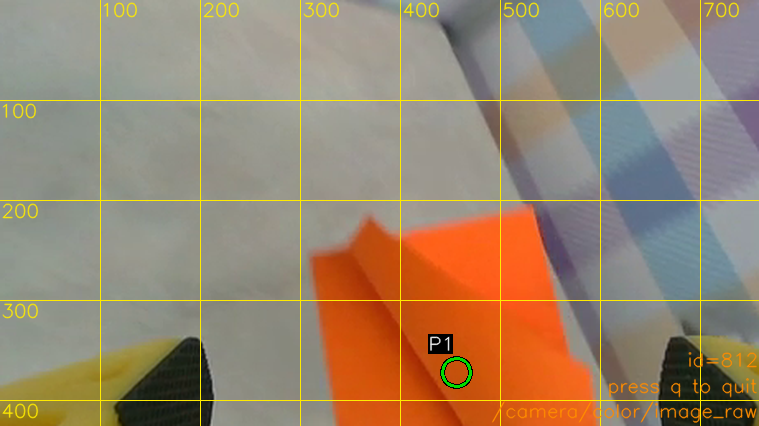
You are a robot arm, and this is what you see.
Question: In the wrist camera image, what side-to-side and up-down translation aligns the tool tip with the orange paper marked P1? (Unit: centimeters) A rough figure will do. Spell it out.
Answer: right one centimetre, then down eleven centimetres

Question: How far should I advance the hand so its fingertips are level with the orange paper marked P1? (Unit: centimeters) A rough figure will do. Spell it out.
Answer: ten centimetres

